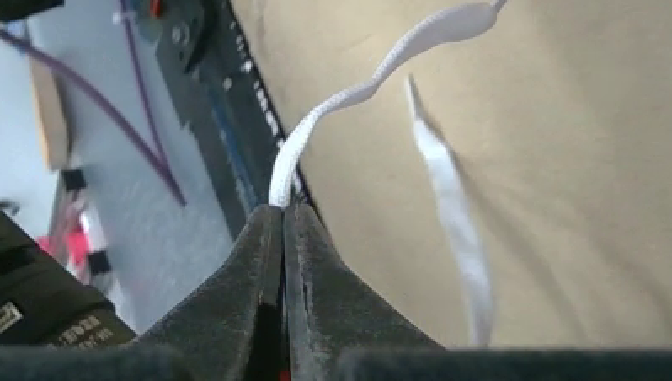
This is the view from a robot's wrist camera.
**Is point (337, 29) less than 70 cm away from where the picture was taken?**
yes

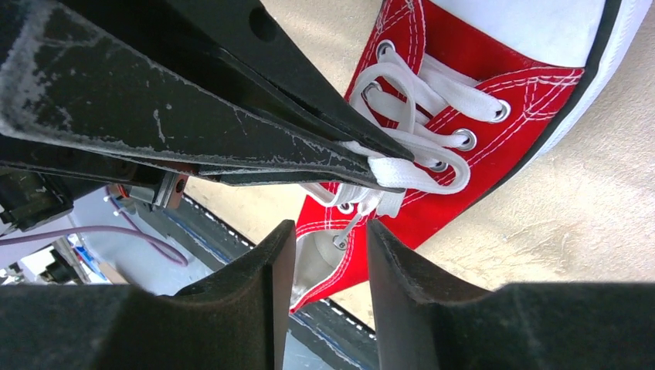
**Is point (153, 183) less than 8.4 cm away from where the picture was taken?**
no

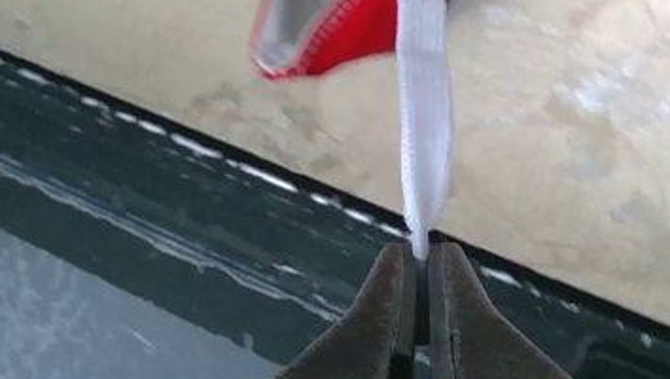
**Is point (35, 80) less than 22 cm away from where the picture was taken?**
no

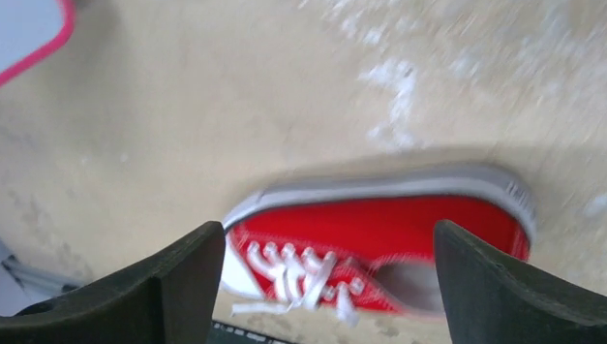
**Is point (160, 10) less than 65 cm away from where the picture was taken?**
yes

